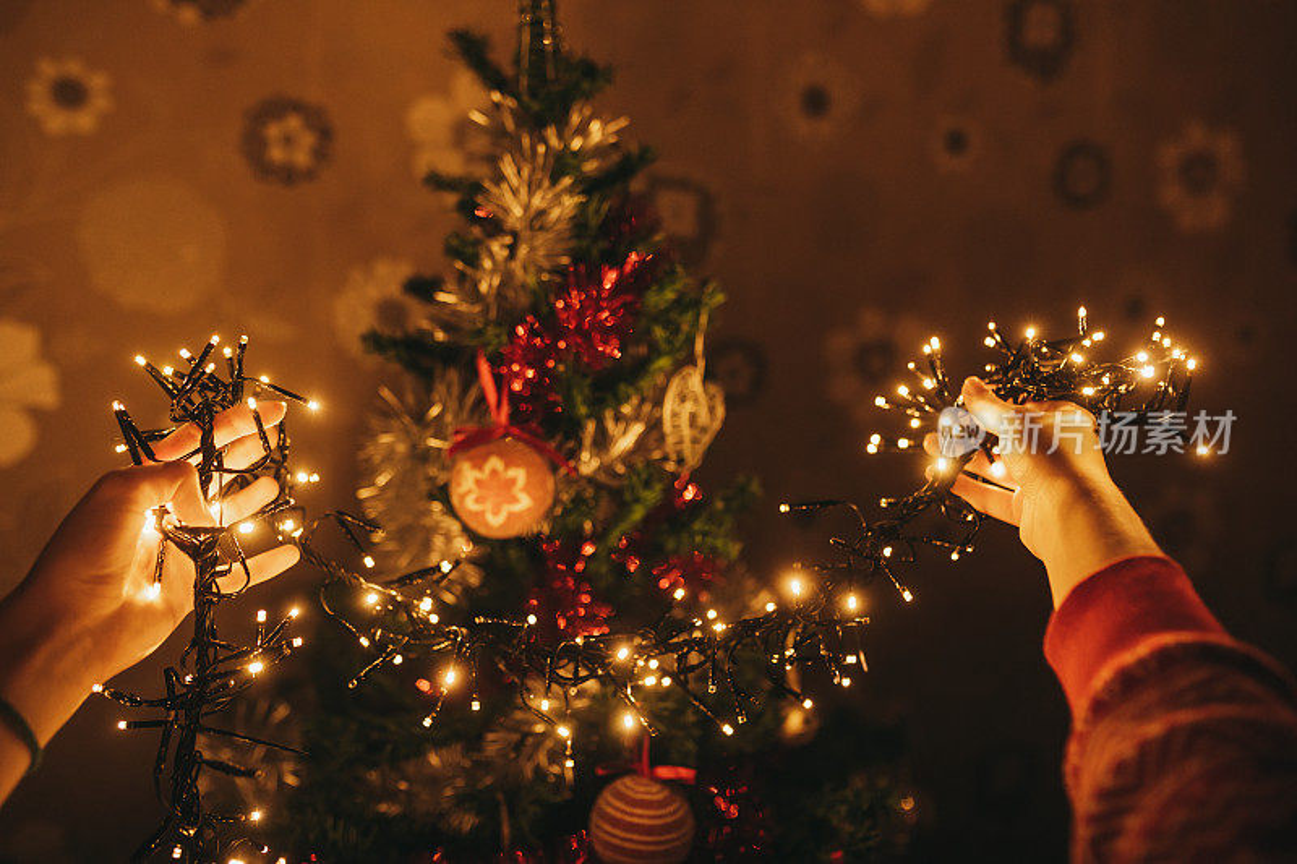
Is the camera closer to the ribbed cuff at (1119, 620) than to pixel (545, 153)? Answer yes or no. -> Yes
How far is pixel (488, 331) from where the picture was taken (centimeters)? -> 60.5
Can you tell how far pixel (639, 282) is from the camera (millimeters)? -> 649
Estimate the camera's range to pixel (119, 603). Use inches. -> 21.3
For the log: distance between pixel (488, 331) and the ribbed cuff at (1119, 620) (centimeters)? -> 44.0
